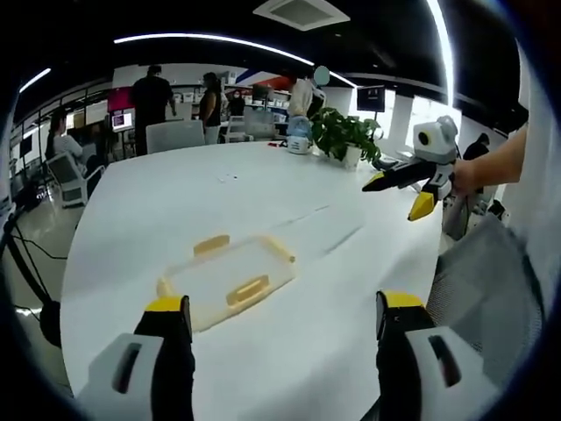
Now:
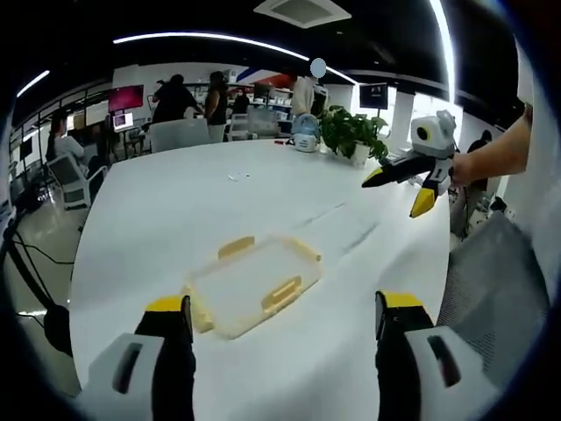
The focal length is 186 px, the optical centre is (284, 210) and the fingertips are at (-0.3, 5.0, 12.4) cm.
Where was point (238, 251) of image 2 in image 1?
[214, 249]
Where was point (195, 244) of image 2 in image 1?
[176, 241]
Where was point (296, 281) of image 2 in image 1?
[263, 280]
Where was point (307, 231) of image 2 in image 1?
[285, 232]
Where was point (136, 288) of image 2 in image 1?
[121, 280]
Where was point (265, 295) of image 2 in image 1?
[229, 291]
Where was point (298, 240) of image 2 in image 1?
[274, 241]
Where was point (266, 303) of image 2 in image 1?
[230, 300]
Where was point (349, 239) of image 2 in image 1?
[331, 240]
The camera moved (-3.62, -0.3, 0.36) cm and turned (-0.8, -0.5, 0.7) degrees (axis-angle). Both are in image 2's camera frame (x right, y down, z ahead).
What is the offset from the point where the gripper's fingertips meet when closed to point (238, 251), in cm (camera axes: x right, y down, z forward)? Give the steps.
Same point in image 1: (214, 249)
Lens distortion: too large to triangulate
Depth by eye: about 25.9 cm
Right of the camera: about -6.6 cm
Down from the camera: about 5.9 cm
From the fingertips = (right, down, depth) - fingertips = (-6.6, 5.9, 25.9) - (-0.3, 5.0, 12.4) = (-6.3, 0.9, 13.5) cm
Between the fingers? no
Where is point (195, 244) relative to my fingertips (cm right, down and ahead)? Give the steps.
Same point in image 1: (176, 241)
Lens distortion: too large to triangulate
Depth by eye: about 28.1 cm
Right of the camera: about -14.9 cm
Down from the camera: about 5.7 cm
From the fingertips = (right, down, depth) - fingertips = (-14.9, 5.7, 28.1) - (-0.3, 5.0, 12.4) = (-14.6, 0.7, 15.7) cm
Between the fingers? no
